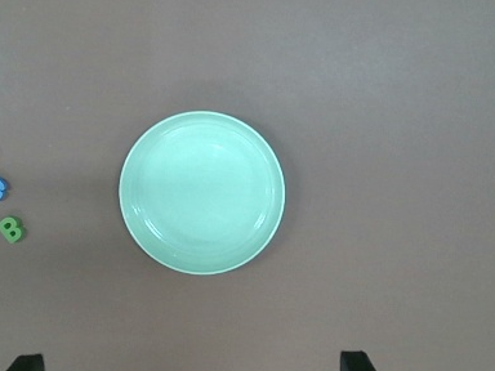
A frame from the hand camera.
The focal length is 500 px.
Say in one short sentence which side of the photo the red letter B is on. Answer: The letter B is on the left side, but it's green rather than red.
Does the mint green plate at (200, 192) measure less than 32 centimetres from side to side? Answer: yep
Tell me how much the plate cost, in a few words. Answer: Can't tell from the photo.
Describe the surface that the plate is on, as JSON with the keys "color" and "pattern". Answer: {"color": "greyish brown", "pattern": "plain"}
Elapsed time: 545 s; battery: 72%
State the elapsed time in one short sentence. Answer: The elapsed time is 545 s.
